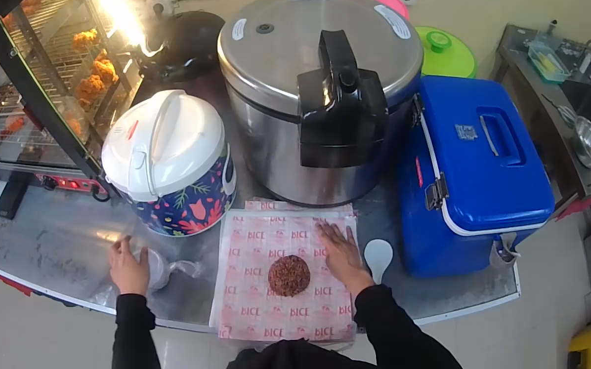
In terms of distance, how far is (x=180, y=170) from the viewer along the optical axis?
1.723ft

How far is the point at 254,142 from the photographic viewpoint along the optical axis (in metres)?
0.589

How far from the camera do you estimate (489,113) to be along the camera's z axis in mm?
472

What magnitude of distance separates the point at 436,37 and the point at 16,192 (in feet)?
3.974

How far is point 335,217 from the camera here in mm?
687

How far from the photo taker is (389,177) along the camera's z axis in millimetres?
718

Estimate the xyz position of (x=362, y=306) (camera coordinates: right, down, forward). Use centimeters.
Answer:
(12.4, 21.7, 50.8)

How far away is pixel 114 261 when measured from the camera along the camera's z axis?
18.35 inches

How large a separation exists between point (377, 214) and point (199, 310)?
43.8 centimetres

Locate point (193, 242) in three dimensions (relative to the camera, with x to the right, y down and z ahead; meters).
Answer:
(-0.223, 0.134, 0.647)

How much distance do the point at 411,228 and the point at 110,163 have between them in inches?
23.50

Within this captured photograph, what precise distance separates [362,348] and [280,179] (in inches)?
15.42

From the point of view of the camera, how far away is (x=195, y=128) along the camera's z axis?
0.526 meters

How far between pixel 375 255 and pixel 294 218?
19.7cm

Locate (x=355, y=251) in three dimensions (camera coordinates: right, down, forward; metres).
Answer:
(0.122, 0.137, 0.600)

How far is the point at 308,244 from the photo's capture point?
0.641 meters

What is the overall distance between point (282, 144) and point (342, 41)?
10.33 inches

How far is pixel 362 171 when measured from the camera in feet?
2.140
